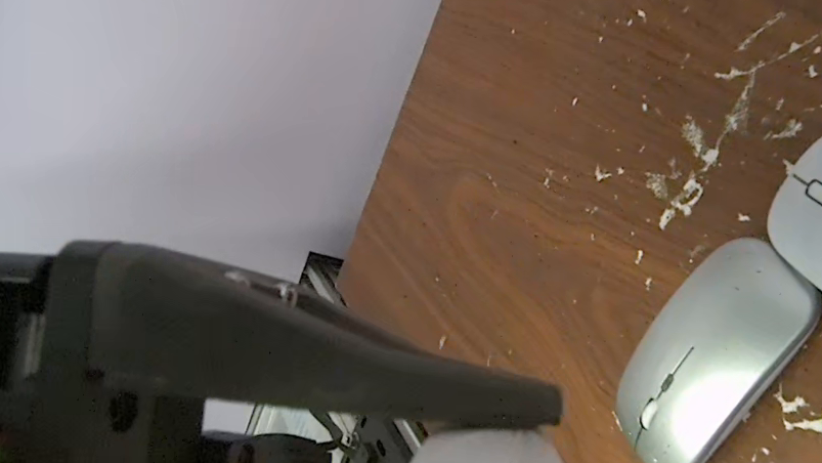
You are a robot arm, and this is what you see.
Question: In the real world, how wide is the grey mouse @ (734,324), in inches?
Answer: about 2.1 in

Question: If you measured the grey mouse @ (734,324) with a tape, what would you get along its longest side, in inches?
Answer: about 4.0 in

